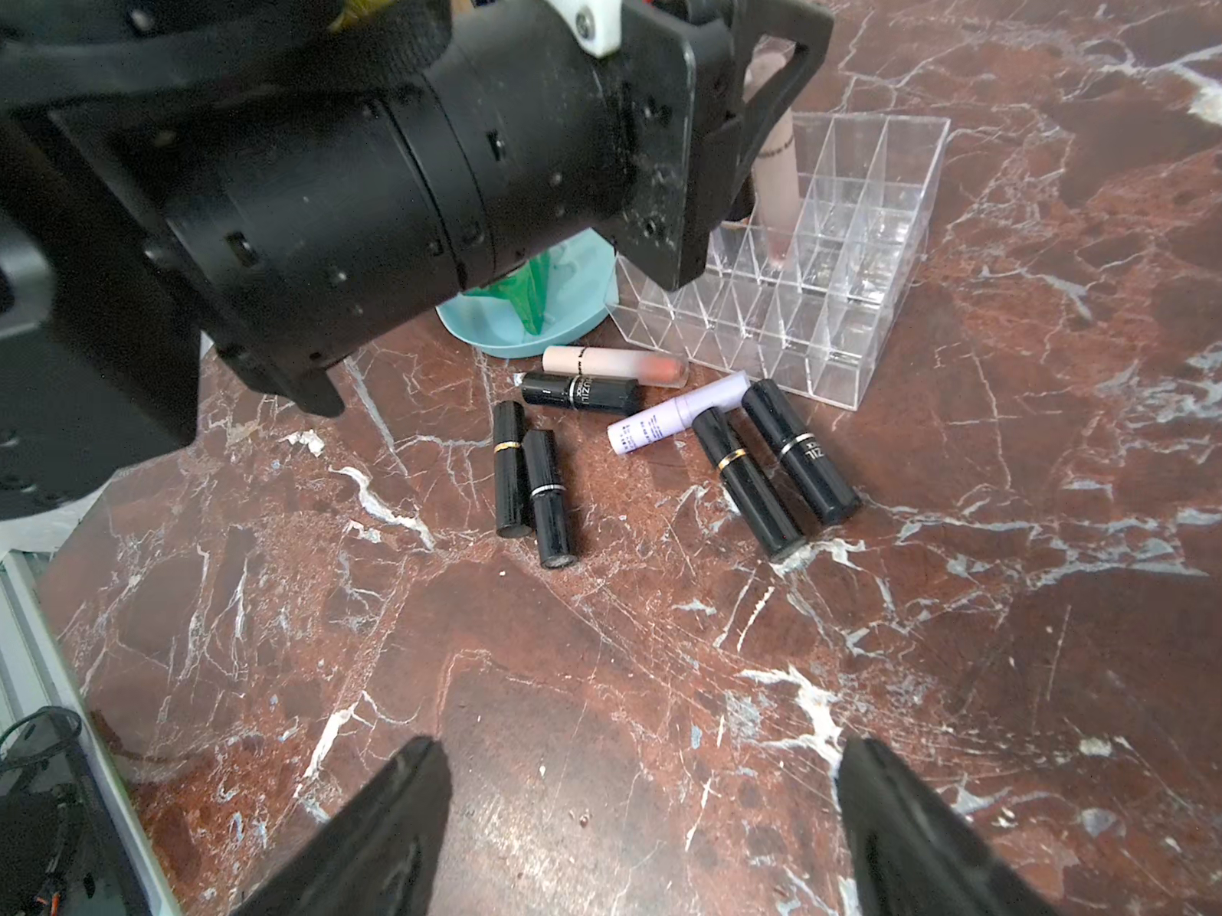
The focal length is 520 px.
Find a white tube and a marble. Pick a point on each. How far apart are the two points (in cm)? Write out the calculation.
White tube: pixel (665, 419), depth ≈ 28.1 cm
Marble: pixel (1094, 607), depth ≈ 20.0 cm
Gap across the image ≈ 17.9 cm
Depth gap = 28.1 - 20.0 = 8.1 cm
Total distance = √(gap across the image² + depth gap²) = √(17.9² + 8.1²) = 19.6 cm
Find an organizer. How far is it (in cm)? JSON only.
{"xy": [777, 311], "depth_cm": 28.4}
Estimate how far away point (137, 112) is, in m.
0.088
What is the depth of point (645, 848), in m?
0.223
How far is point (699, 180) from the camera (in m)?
0.137
